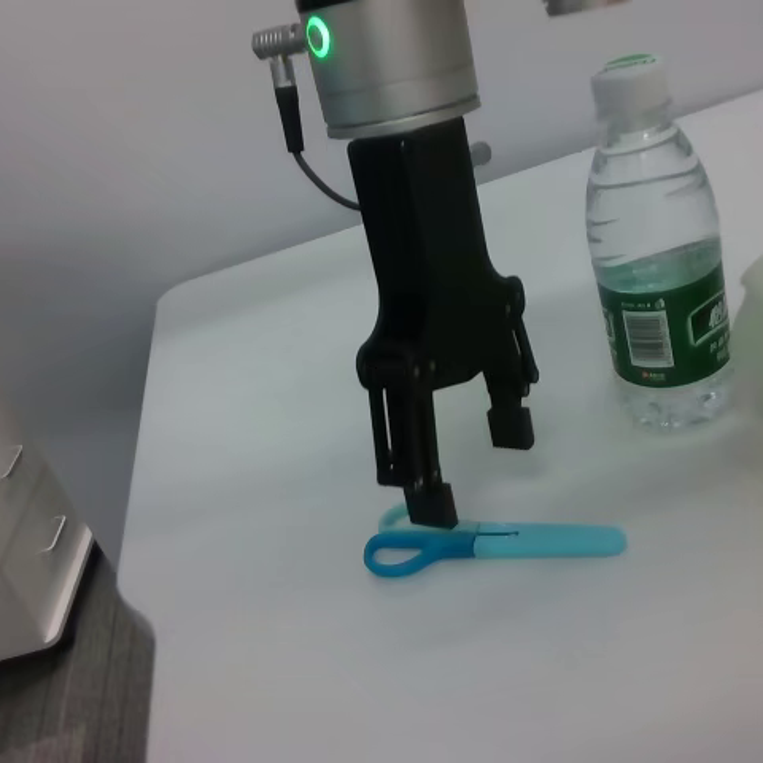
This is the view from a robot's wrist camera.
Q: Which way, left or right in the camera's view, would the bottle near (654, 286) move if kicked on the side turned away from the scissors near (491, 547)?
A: Left
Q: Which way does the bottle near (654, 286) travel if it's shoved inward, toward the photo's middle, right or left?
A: Left
